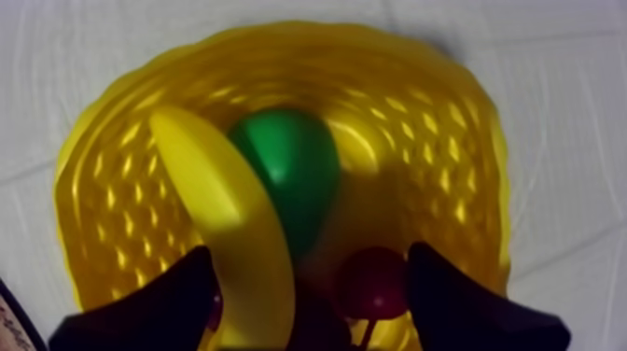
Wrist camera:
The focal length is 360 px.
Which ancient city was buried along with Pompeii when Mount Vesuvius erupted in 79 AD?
Herculaneum was also buried by the eruption of Mount Vesuvius in 79 AD.
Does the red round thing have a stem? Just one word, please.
Yes
is the small red fruit at (x=373, y=281) closer than 8 cm to the camera
Return JSON.
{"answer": false}
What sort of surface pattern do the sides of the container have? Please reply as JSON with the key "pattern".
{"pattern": "rows of small diamond-like shapes, like a woven lattice"}
In the actual world, the yellow basket at (x=449, y=168) is how far from the spot at (x=288, y=168) in centimeters? Return JSON.
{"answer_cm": 7.5}
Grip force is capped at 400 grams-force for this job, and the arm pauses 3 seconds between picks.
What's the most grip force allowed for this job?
400 grams-force
Does the spot at (x=288, y=168) lie farther from the camera than the spot at (x=109, y=205)? Return JSON.
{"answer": true}
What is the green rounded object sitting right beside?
The green object is next to the long yellow banana-shaped one.
